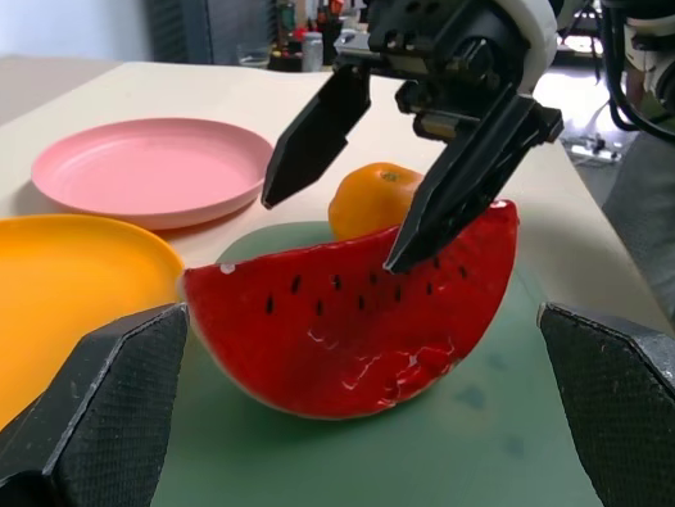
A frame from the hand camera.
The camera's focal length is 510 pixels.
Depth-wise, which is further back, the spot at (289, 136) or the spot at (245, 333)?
The spot at (289, 136)
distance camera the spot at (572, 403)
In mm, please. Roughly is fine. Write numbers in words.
Ninety millimetres
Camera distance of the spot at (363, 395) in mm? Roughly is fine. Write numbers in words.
Two hundred fifteen millimetres
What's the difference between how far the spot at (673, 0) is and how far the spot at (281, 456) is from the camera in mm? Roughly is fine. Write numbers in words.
Fifty-two millimetres
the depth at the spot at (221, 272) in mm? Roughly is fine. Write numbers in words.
One hundred eighty-seven millimetres
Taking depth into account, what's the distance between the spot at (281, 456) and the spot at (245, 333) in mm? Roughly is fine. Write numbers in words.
Fifty-eight millimetres
